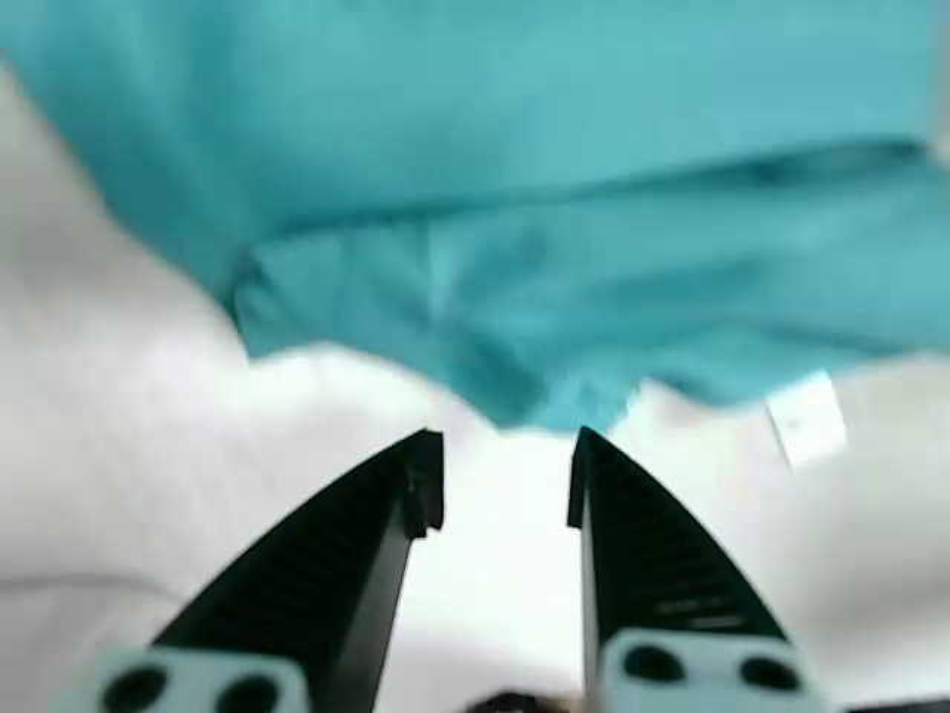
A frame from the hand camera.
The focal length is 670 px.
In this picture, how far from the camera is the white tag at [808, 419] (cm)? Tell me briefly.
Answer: Seen from the camera, the white tag at [808, 419] lies at a depth of 16.9 cm.
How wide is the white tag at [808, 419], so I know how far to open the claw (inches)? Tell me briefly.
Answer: In reality, the white tag at [808, 419] is 0.6 in wide.
